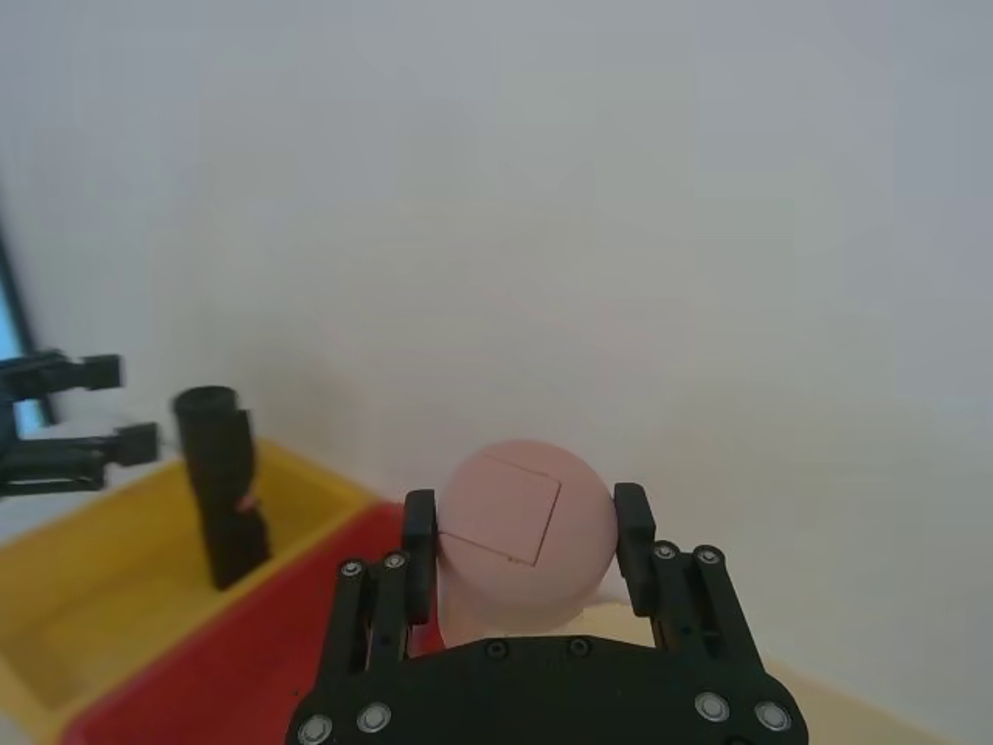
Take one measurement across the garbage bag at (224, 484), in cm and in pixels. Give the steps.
Physical span ≈ 4.1 cm
Edges: (194, 492), (253, 478)
Apparent span = √((253 − 194)² + (492 − 478)²) = 61 px
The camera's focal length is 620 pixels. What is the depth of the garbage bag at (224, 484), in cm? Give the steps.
Distance = focal length × physical span / apparent span = 620 × 4.1 / 61 = 41.7 cm
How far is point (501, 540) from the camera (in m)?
0.160
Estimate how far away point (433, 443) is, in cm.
44.7
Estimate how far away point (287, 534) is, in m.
0.535
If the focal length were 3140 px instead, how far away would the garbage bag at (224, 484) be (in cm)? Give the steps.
Distance = focal length × physical span / apparent span = 3140 × 4.1 / 61 = 211.0 cm
